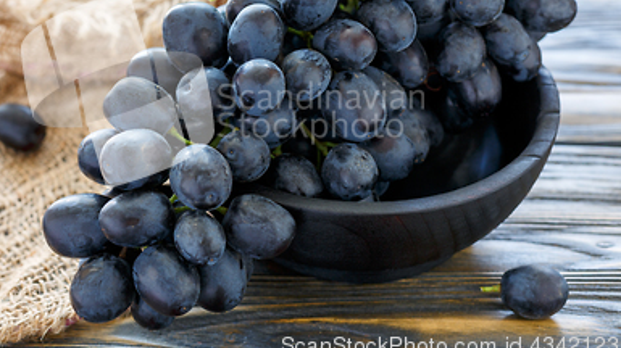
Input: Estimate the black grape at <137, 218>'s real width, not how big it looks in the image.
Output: 1.8 cm
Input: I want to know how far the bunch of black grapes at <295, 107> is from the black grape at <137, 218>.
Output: 6.7 cm
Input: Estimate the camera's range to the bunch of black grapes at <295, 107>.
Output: 29.1 cm
